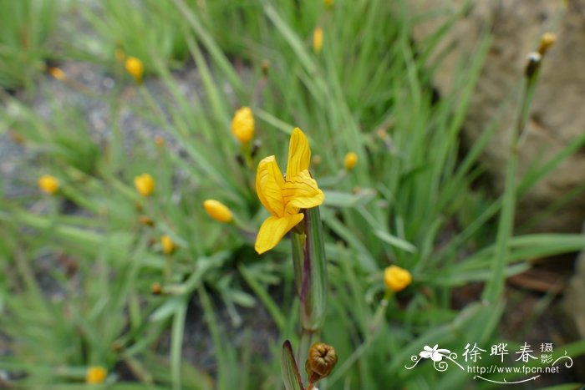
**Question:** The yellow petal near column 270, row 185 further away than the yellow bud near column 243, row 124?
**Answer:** no

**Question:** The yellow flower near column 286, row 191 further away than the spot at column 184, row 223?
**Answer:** no

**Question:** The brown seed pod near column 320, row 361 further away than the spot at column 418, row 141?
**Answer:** no

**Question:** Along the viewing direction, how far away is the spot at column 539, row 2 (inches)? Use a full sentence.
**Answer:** The spot at column 539, row 2 has a depth from the camera of 10.5in.

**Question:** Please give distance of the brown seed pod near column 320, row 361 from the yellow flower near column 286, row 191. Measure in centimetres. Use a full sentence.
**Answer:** The vector from the brown seed pod near column 320, row 361 to the yellow flower near column 286, row 191 has a length of 3.2cm.

